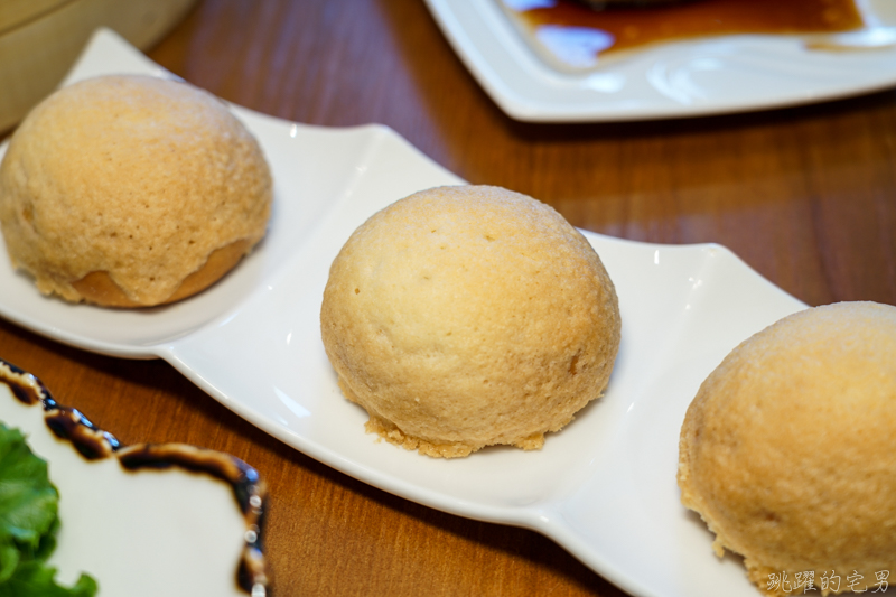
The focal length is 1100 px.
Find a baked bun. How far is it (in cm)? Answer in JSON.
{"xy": [468, 320], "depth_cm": 25.1}
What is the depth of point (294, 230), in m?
0.326
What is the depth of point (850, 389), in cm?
22.8
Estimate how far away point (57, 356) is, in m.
0.305
